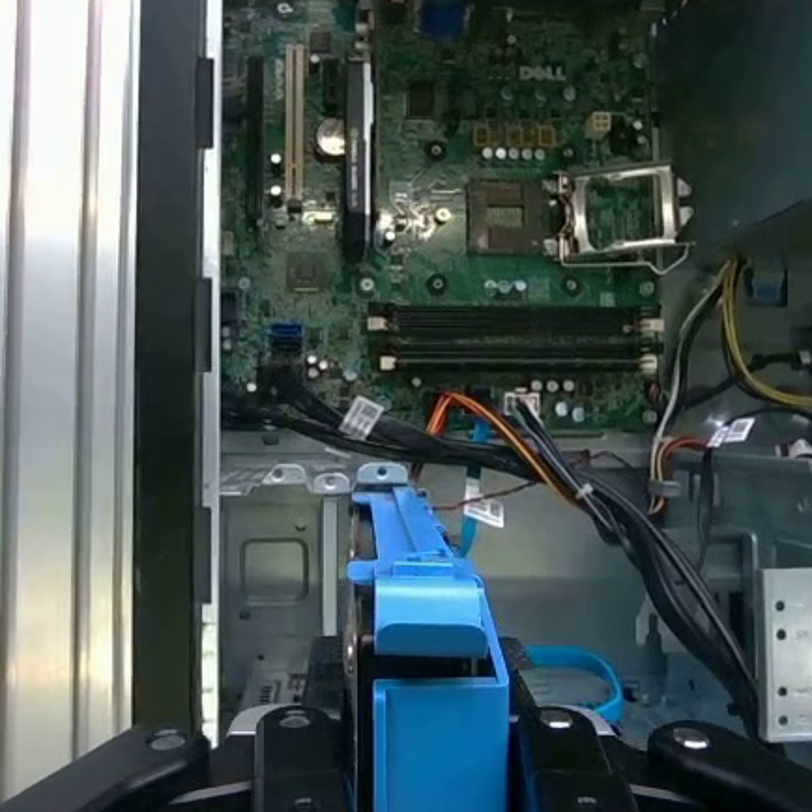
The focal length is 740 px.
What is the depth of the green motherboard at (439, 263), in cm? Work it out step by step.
True span ≈ 20.0 cm
Endpoints: (436, 391), (447, 38)
Span in pixels = √((447 − 436)² + (391 − 38)²) = 353 px
Depth = focal length × true span / span in pixels = 740 × 20.0 / 353 = 41.9 cm
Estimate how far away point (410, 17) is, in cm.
41.4
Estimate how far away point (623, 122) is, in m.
0.413
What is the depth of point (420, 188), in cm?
41.0
